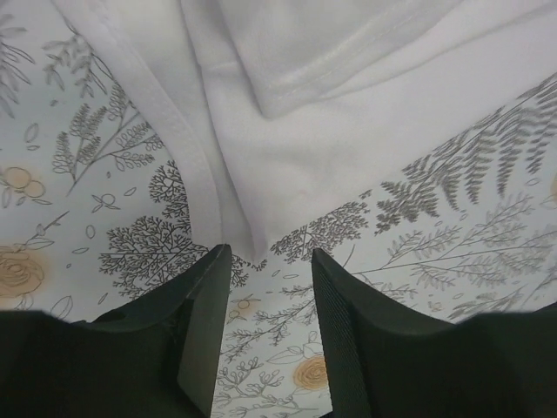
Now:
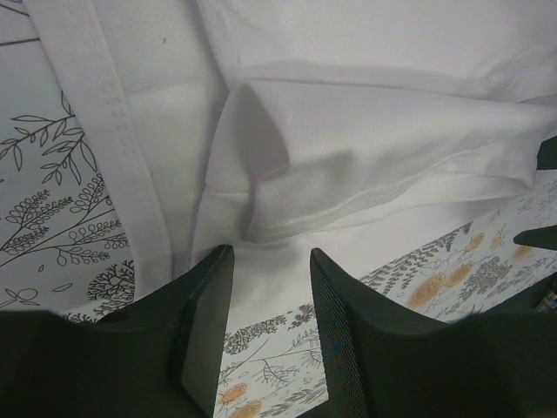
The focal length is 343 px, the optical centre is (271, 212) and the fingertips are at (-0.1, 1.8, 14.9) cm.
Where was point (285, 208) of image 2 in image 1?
[267, 54]
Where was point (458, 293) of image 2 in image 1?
out of view
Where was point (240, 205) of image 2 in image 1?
[236, 76]
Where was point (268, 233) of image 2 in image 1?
[272, 97]
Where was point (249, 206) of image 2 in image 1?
[244, 75]
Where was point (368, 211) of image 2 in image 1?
[403, 52]
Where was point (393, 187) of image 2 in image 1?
[411, 8]
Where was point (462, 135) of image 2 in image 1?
out of view
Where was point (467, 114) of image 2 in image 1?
out of view
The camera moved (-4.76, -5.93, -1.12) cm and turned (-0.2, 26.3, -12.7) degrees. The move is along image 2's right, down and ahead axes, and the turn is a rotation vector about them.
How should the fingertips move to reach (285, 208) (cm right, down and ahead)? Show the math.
In image 1: (267, 54)
Lens distortion: small
Corrected for the turn = (267, 54) rotated by (0.2, -26.3, 12.7) degrees = (139, 22)
Parallax in y = 22 − 208 = -186 px
Pixels from centre = 22 − 212 = -190 px
Depth = (focal length × move down − pixels from centre × move ahead) / parallax = (343 × (-5.93) − (-190) × (-1.12)) / (-186) = (-2033.99 − 212.8) / (-186) = -2246.79 / (-186) = 12.1 cm
Right of the camera = (x − centre x) × depth / focal length = (285 − 271) × 12.1 / 343 = 0.5 cm
Down from the camera = (y − centre y) × depth / focal length = (208 − 212) × 12.1 / 343 = -0.1 cm
From the fingertips = (right, down, depth) − fingertips = (0.5, -0.1, 12.1) − (-0.1, 1.8, 14.9) = (0.6, -1.9, -2.8) cm
Would closing now pinch that exact spot? no
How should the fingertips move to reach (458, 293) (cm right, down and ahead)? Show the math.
In image 1: out of view, so can't triangulate
Depth by eye ≈ 32.5 cm
Right of the camera ≈ 17.9 cm
Down from the camera ≈ 7.8 cm
From the fingertips = (right, down, depth) − fingertips = (17.9, 7.8, 32.5) − (-0.1, 1.8, 14.9) = (18.0, 6.0, 17.6) cm
Would closing now pinch that exact spot? no
